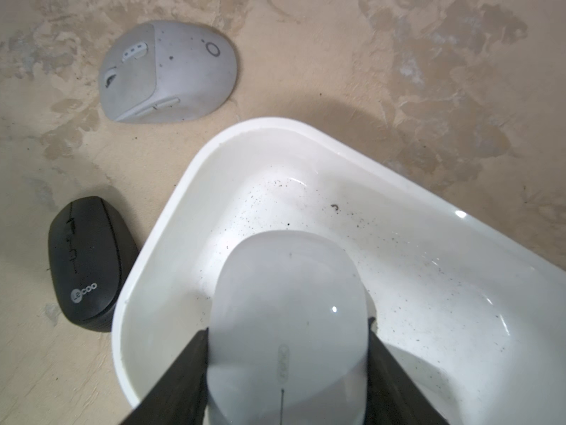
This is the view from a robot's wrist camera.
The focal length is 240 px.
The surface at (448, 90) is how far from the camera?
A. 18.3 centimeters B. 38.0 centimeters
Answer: A
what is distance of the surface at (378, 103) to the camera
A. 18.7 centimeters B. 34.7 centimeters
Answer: A
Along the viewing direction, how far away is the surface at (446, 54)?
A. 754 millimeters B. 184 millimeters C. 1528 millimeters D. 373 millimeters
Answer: B
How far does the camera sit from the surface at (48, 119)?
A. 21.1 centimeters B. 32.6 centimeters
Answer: A
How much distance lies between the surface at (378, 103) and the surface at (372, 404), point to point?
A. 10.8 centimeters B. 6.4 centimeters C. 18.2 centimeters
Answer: C
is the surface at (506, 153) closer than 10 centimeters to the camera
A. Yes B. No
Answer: B
